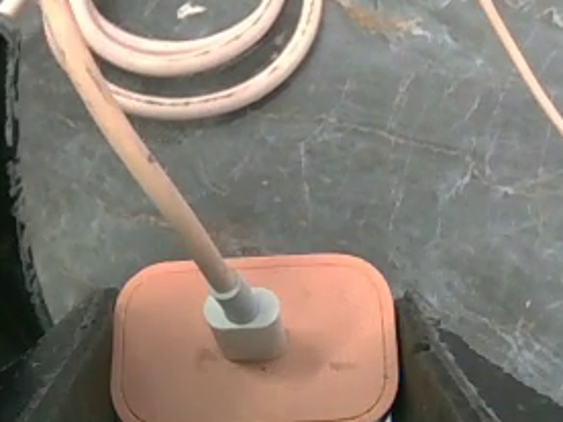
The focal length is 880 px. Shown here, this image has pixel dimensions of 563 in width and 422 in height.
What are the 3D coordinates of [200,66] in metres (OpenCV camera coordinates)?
(-0.027, -0.049, 0.299)

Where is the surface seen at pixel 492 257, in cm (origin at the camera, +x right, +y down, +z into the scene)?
(6.3, 1.4, 26.6)

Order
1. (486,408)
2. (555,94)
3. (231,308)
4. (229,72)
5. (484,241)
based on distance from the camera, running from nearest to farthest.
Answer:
1. (486,408)
2. (231,308)
3. (484,241)
4. (555,94)
5. (229,72)

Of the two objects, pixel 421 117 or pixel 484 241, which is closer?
pixel 484 241

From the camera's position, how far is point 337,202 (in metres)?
0.28

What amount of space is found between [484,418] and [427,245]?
182mm

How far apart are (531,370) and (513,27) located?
0.400 feet

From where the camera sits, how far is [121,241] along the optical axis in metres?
0.29

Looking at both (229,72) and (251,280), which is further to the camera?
(229,72)

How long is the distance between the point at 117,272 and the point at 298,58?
0.314ft

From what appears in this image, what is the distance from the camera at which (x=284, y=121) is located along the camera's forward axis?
0.30 meters

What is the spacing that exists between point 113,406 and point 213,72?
0.20m

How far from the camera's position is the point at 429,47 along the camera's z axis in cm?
30.5

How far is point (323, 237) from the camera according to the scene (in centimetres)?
27.7

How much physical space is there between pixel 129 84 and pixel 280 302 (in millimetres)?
199

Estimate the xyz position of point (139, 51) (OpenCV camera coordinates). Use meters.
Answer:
(-0.049, -0.055, 0.304)

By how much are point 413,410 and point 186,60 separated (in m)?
0.20

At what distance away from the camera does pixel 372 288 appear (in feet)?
0.43

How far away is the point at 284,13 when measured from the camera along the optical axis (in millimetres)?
320

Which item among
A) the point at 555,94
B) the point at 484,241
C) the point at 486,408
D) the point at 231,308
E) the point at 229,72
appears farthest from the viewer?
the point at 229,72

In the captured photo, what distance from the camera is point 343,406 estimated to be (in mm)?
122

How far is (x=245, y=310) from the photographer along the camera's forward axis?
0.12m
